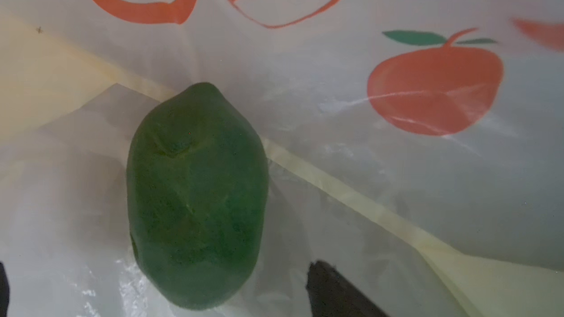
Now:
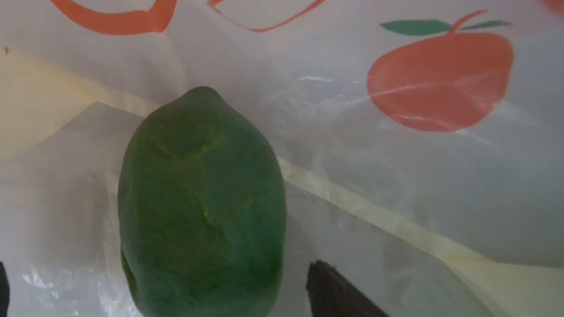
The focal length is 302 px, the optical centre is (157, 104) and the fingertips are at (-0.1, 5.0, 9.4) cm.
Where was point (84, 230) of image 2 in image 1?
[100, 199]
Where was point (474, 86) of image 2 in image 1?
[465, 97]
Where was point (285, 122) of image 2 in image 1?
[288, 114]
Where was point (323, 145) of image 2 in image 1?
[321, 137]
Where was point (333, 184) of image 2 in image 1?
[326, 174]
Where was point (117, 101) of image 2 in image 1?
[135, 84]
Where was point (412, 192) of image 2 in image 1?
[398, 187]
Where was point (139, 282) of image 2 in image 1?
[138, 249]
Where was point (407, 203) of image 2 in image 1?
[391, 196]
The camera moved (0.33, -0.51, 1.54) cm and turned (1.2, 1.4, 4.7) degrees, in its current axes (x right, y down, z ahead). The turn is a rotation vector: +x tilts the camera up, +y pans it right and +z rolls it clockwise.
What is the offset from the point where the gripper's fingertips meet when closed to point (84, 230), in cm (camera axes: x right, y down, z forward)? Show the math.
In image 1: (100, 199)
Lens distortion: small
Corrected for the turn = (100, 199) rotated by (-1.2, -1.4, -4.7) degrees = (100, 211)
Disparity in y = 211 − 230 = -19 px
Pixels from centre = 211 − 104 = 107 px
Depth = (focal length × move down − pixels from centre × move ahead) / disparity = (302 × (-0.51) − 107 × 1.54) / (-19) = (-154.02 − 164.78) / (-19) = -318.8 / (-19) = 16.8 cm
Right of the camera ≈ -4.1 cm
Down from the camera ≈ 6.6 cm
From the fingertips = (right, down, depth) − fingertips = (-4.1, 6.6, 16.8) − (-0.1, 5.0, 9.4) = (-4.0, 1.6, 7.4) cm
If I closed now, would that point be between the fingertips? no
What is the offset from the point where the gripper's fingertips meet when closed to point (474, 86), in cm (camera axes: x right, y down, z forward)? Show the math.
In image 1: (465, 97)
Lens distortion: small
Corrected for the turn = (465, 97) rotated by (-1.2, -1.4, -4.7) degrees = (449, 79)
Disparity in x = 449 − 474 = -25 px
Pixels from centre = 449 − 157 = 292 px
Depth = (focal length × move right − pixels from centre × move ahead) / disparity = (302 × 0.33 − 292 × 1.54) / (-25) = (99.66 − 449.68) / (-25) = -350.02 / (-25) = 14.0 cm
Right of the camera = (x − centre x) × depth / focal length = (474 − 157) × 14.0 / 302 = 14.7 cm
Down from the camera = (y − centre y) × depth / focal length = (86 − 104) × 14.0 / 302 = -0.8 cm
From the fingertips = (right, down, depth) − fingertips = (14.7, -0.8, 14.0) − (-0.1, 5.0, 9.4) = (14.8, -5.8, 4.6) cm
If I closed now, would that point be between the fingertips? no
